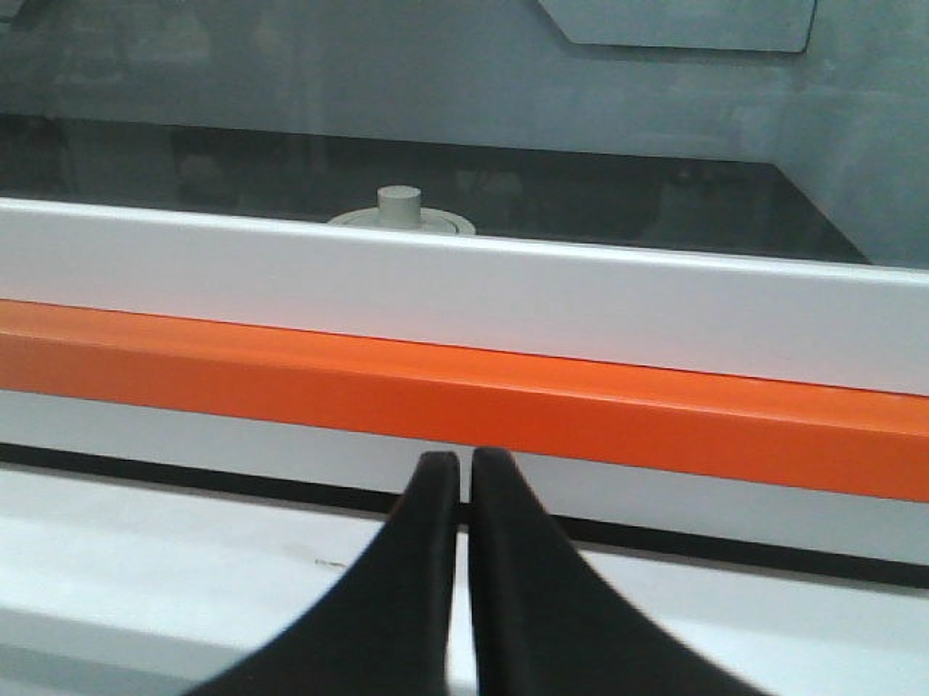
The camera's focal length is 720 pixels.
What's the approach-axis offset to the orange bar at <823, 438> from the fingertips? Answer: about 9.0 centimetres
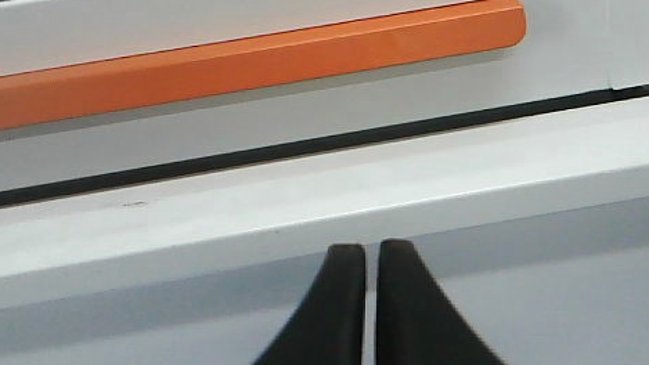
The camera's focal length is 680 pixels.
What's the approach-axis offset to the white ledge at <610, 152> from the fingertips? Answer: about 23.4 centimetres
